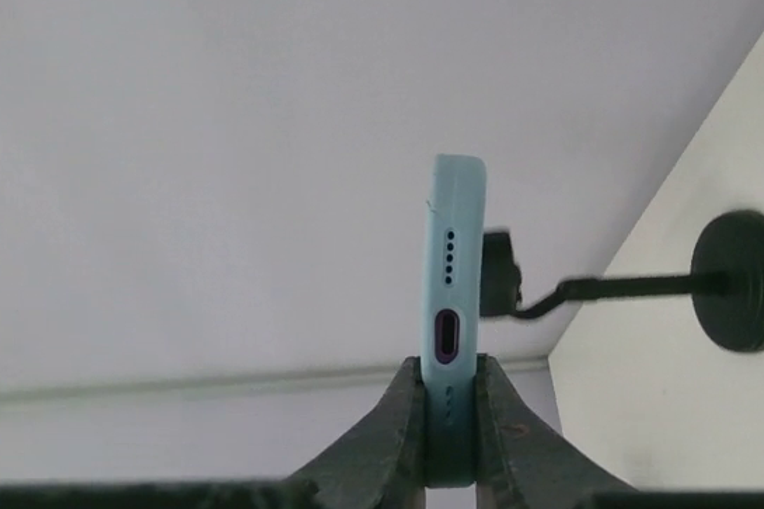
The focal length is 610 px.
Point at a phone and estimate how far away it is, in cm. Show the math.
Pixel: (459, 174)
Edges: (444, 487), (458, 155)
Apparent span = √((458 - 444)² + (487 - 155)²) = 332 px
True span ≈ 6.6 cm
Distance from the camera = focal length × true span / apparent span = 610 × 6.6 / 332 = 12.1 cm
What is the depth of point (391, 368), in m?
0.960
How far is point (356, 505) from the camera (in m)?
0.068
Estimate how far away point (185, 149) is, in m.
0.493
